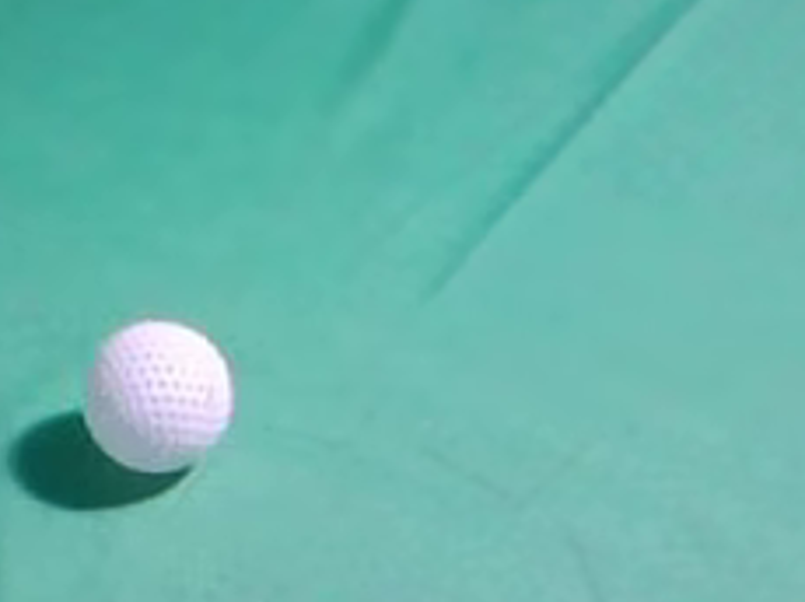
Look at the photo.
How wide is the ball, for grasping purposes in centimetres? 3.8 centimeters
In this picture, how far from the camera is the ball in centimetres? 42.8 centimeters
